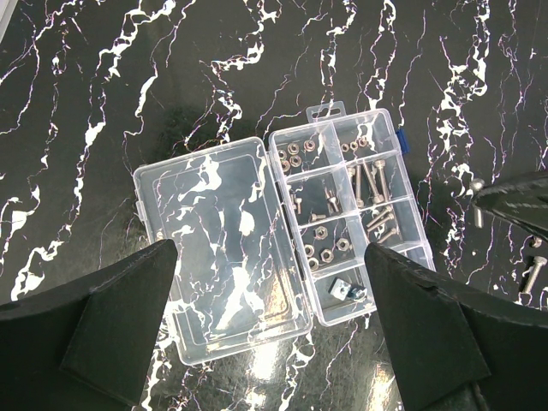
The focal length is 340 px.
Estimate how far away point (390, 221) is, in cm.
38.1
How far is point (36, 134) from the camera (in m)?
0.331
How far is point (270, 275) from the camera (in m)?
0.355
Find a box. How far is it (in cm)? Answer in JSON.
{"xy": [236, 210], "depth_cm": 35.6}
